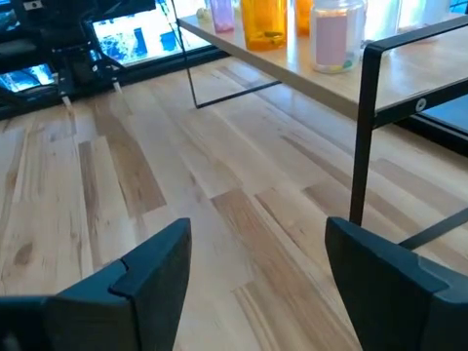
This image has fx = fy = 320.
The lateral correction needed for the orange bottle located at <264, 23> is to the right.
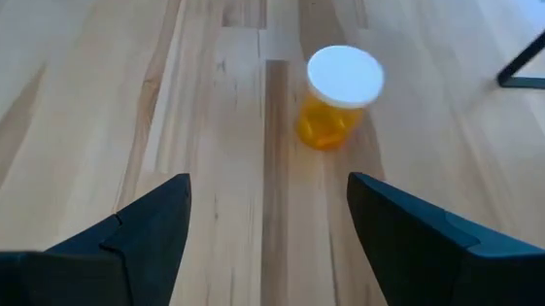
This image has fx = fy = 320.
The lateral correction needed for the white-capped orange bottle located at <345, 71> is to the right.
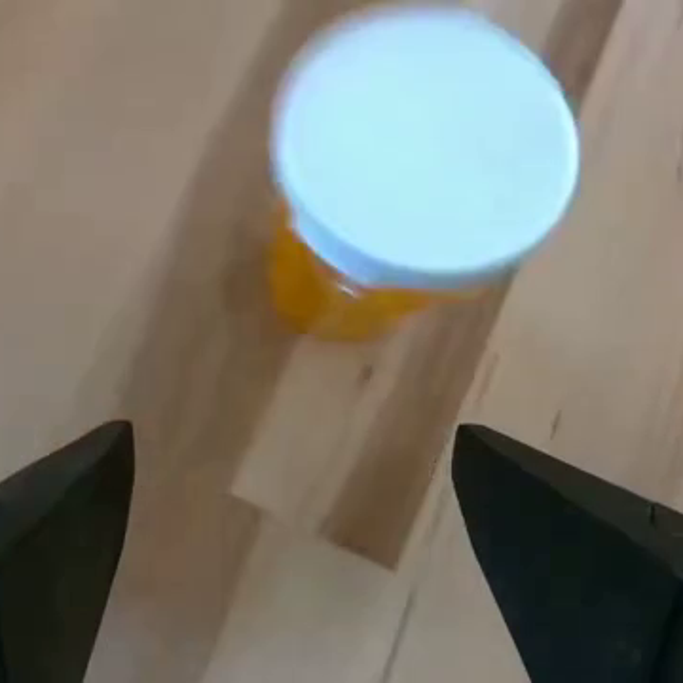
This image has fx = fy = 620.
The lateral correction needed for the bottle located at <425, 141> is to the right.
